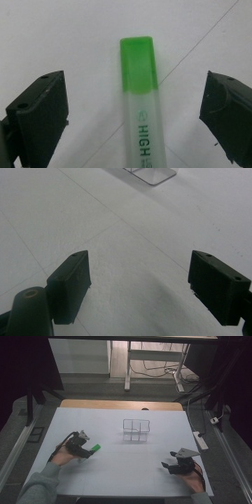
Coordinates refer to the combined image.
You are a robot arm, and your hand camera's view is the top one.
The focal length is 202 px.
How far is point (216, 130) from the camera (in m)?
0.096
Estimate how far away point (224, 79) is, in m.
0.093
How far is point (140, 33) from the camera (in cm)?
15.5
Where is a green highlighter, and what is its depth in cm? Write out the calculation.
Position in the image: (144, 132)
Edges: (126, 127), (161, 125)
Apparent size = √((161 - 126)² + (127 - 125)²) = 35 px
True size ≈ 2.2 cm
Depth = focal length · true size / apparent size = 202 · 2.2 / 35 = 12.7 cm
